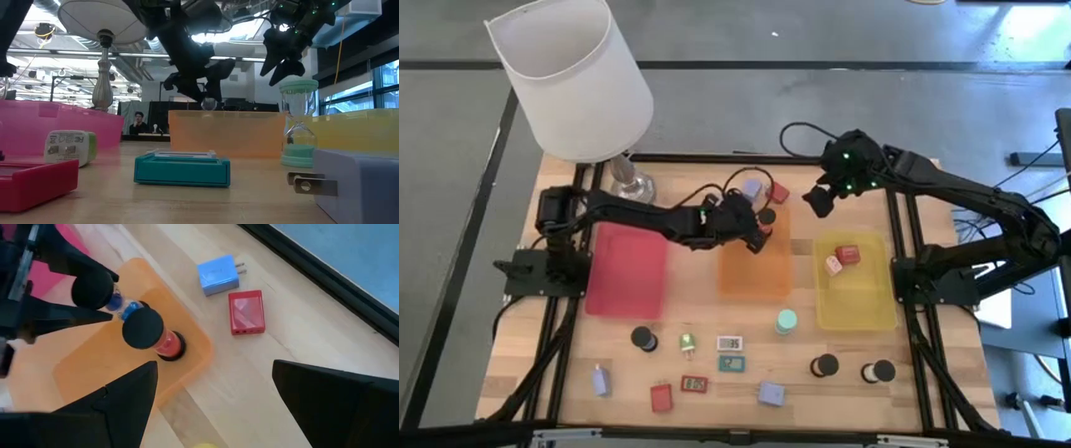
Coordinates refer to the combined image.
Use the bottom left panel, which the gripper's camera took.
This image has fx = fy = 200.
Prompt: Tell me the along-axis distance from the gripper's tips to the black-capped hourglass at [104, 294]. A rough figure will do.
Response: Around 105 millimeters

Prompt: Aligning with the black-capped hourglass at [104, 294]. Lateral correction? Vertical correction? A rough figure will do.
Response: Left: 103 millimeters, up: 23 millimeters

